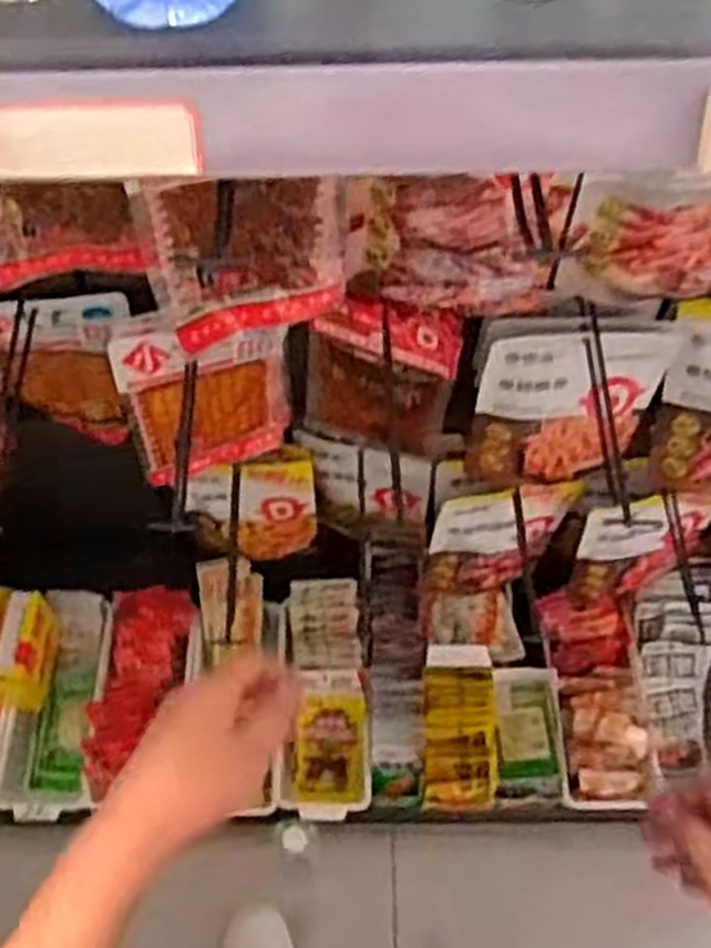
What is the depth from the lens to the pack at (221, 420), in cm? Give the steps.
Opposite edges: (117, 391), (287, 391)
True size across the line of sight: about 17.7 cm
Apparent size = 287 - 117 = 170 px
Focal length: about 940 px
Distance from the camera = focal length * true size / apparent size = 940 * 17.7 / 170 = 97.9 cm
